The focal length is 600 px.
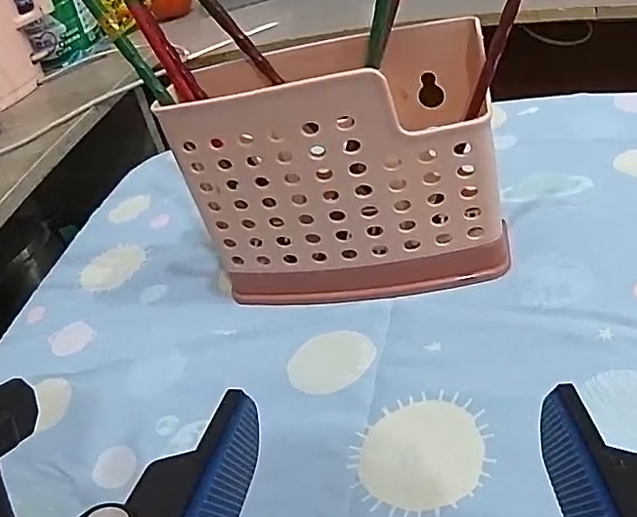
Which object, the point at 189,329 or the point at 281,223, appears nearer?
the point at 281,223

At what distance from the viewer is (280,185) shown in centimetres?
33.9

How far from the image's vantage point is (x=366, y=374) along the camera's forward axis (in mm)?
327

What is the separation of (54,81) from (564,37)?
2.364 ft

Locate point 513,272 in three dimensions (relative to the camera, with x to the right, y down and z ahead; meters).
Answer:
(0.118, 0.009, 0.355)

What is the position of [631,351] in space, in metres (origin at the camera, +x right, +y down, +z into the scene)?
(0.161, 0.049, 0.282)

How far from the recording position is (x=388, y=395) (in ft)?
1.019

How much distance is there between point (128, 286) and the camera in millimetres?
460

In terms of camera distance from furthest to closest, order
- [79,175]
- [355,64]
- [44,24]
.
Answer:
[44,24]
[79,175]
[355,64]

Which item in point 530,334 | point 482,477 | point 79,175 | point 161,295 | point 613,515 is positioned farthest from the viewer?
point 79,175

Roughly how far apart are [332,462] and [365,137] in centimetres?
16.6

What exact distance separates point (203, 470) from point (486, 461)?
0.677 ft

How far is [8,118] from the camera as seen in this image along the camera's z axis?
0.717 m

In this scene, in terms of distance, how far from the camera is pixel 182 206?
1.760ft

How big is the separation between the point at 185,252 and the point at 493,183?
0.834ft

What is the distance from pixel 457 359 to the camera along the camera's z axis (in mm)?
316

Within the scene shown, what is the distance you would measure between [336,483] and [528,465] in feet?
0.299

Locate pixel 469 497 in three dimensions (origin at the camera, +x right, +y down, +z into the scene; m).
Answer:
(0.066, 0.108, 0.252)

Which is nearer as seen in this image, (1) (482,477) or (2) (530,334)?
(1) (482,477)

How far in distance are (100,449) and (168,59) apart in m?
0.237

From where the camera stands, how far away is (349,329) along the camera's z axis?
35.9 cm

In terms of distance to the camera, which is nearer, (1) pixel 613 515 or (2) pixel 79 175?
(1) pixel 613 515

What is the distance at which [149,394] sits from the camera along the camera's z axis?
14.18 inches
